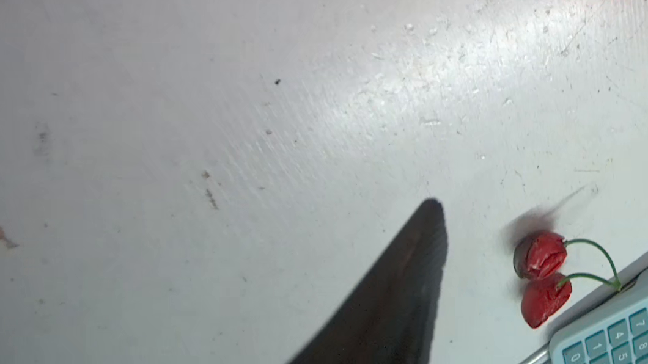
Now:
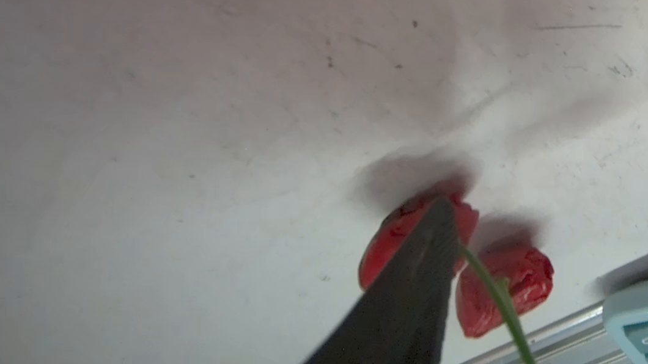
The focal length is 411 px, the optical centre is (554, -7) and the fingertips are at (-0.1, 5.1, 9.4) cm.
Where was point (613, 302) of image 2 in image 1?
[557, 337]
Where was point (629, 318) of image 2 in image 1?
[567, 343]
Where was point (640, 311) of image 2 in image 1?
[573, 336]
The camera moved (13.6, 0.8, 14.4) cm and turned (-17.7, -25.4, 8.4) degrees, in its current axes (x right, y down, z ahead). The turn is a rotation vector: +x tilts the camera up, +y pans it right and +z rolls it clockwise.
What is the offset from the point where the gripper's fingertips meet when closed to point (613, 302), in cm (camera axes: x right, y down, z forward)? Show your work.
Same point in image 1: (557, 337)
Lens distortion: small
With the camera's turn undone = (557, 337) rotated by (17.7, 25.4, -8.4) degrees = (775, 171)
Shift in x = 775 - 613 = 162 px
Pixels from centre = 775 - 554 = 221 px
Depth = (focal length * move right - pixels from centre * move ahead) / shift = (411 * 13.6 - 221 * 14.4) / 162 = (5589.6 - 3182.4) / 162 = 2407.2 / 162 = 14.9 cm
Right of the camera ≈ 2.1 cm
Down from the camera ≈ 10.5 cm
From the fingertips = (right, down, depth) - fingertips = (2.1, 10.5, 14.9) - (-0.1, 5.1, 9.4) = (2.2, 5.4, 5.5) cm
Between the fingers? no
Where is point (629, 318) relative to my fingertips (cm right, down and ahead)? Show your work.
Same point in image 1: (567, 343)
Lens distortion: small
With the camera's turn undone = (567, 343) rotated by (17.7, 25.4, -8.4) degrees = (786, 176)
Shift in x = 786 - 629 = 157 px
Pixels from centre = 786 - 554 = 232 px
Depth = (focal length * move right - pixels from centre * move ahead) / shift = (411 * 13.6 - 232 * 14.4) / 157 = (5589.6 - 3340.8) / 157 = 2248.8 / 157 = 14.3 cm
Right of the camera ≈ 2.6 cm
Down from the camera ≈ 10.6 cm
From the fingertips = (right, down, depth) - fingertips = (2.6, 10.6, 14.3) - (-0.1, 5.1, 9.4) = (2.7, 5.5, 4.9) cm
Between the fingers? no
